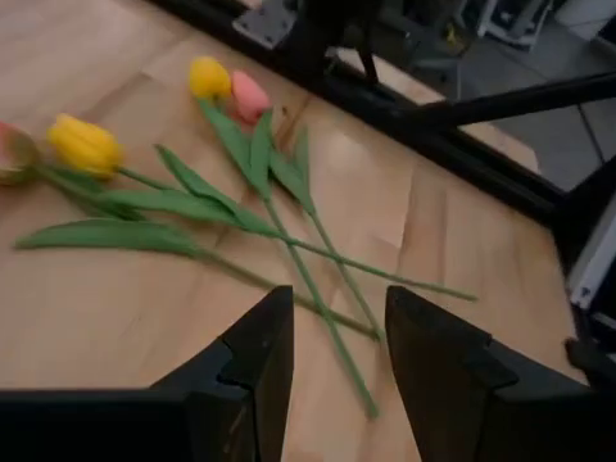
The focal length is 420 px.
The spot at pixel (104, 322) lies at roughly 0.226 m from the camera.
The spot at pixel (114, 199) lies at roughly 0.264 m from the camera.
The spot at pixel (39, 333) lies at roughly 0.210 m from the camera.
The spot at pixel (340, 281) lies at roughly 0.313 m from the camera.
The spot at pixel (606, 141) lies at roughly 3.434 m from the camera.
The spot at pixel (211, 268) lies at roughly 0.275 m from the camera.
